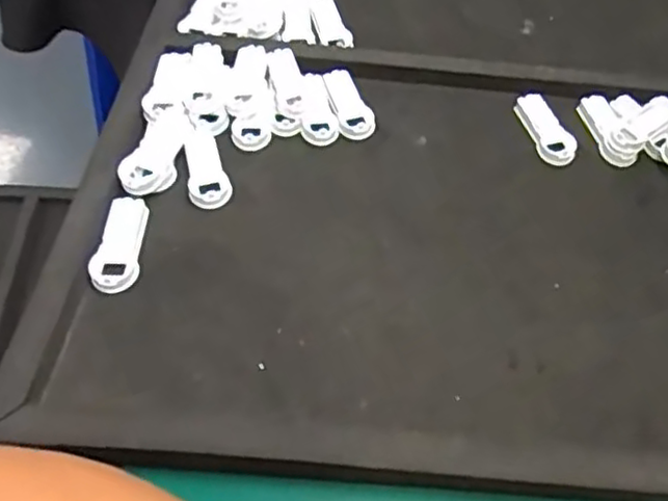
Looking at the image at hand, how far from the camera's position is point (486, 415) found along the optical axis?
33.2cm

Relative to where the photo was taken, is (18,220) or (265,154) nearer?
(265,154)

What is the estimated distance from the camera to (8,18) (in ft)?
2.75

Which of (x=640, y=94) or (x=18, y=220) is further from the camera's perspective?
(x=18, y=220)

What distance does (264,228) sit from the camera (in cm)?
40.4

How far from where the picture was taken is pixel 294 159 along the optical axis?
1.419 ft

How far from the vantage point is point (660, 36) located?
505 millimetres

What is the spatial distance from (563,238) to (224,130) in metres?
0.21

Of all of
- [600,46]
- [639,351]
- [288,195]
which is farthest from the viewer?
[600,46]

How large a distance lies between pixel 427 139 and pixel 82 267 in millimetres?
215

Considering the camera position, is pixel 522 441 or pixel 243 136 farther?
pixel 243 136

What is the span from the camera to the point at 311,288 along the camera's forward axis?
38.2 centimetres

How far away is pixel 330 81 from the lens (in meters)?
0.45

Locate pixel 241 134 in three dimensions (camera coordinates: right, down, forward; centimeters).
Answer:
(-5.6, -7.1, 43.4)

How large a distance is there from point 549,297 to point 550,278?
0.041ft

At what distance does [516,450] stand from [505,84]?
251 mm

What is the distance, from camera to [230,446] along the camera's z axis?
1.038ft

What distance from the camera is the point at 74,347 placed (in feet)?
1.16

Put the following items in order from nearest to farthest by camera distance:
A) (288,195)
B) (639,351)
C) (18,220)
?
(639,351)
(288,195)
(18,220)

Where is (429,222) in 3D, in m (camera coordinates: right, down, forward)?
(0.056, -0.016, 0.408)

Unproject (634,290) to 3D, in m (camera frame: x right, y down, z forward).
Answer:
(0.166, 0.022, 0.380)

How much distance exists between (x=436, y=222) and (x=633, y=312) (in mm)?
119
